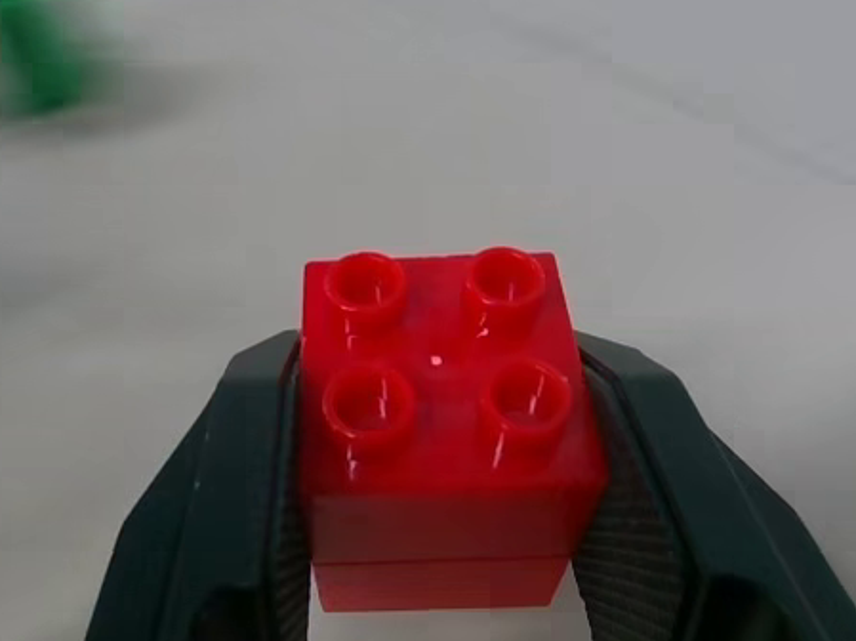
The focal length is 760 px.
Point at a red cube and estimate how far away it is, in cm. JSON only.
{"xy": [454, 475], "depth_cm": 7.2}
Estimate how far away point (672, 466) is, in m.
0.06
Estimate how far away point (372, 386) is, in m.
0.07
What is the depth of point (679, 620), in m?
0.06
